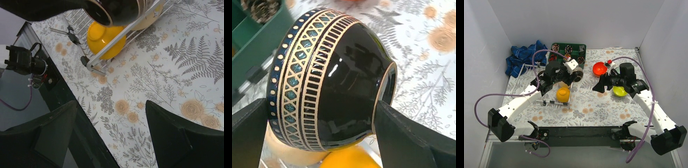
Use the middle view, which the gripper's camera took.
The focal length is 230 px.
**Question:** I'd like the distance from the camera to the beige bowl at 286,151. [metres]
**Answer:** ~0.281 m

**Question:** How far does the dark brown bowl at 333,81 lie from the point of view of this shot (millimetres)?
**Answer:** ~128 mm

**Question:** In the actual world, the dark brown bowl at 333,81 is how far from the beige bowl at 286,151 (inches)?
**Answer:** ~7.4 in

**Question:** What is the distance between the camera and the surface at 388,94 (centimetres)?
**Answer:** ~15.9 cm

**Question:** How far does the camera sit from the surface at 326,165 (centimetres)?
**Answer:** ~29.4 cm

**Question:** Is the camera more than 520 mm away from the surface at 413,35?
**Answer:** no

